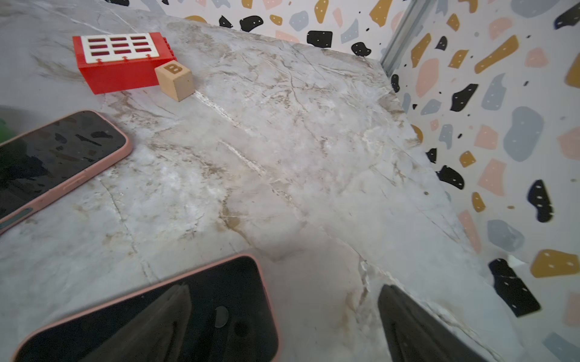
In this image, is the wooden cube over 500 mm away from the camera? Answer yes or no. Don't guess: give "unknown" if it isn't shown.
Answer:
no
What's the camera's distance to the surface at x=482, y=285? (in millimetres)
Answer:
210
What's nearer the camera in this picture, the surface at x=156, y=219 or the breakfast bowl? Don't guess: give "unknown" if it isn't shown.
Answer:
unknown
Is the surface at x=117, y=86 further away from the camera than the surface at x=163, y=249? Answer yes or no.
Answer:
yes
